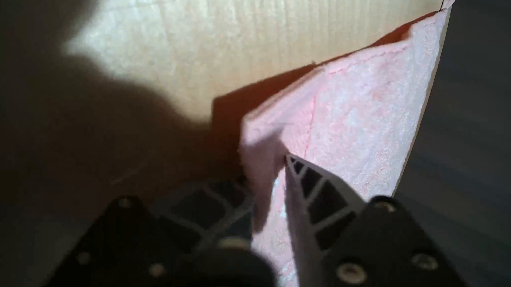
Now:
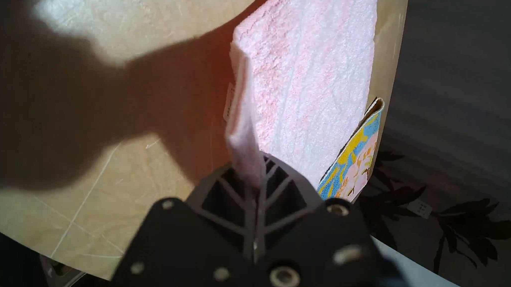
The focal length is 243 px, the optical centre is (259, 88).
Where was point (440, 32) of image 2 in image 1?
[439, 145]
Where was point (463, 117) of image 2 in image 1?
[451, 233]
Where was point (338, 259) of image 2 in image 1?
on the gripper
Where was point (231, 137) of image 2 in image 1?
moved
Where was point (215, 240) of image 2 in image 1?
on the gripper
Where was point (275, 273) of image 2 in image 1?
on the gripper
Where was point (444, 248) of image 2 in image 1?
out of view
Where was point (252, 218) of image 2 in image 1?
on the gripper
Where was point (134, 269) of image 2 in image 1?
on the gripper
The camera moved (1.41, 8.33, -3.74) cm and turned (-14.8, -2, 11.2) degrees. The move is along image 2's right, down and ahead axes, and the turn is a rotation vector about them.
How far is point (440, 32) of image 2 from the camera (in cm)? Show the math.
In image 1: (439, 145)
Lens distortion: too large to triangulate
Estimated depth ≈ 90.8 cm
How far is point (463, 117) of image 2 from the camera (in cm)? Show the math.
In image 1: (451, 233)
Lens distortion: too large to triangulate
Estimated depth ≈ 102.1 cm
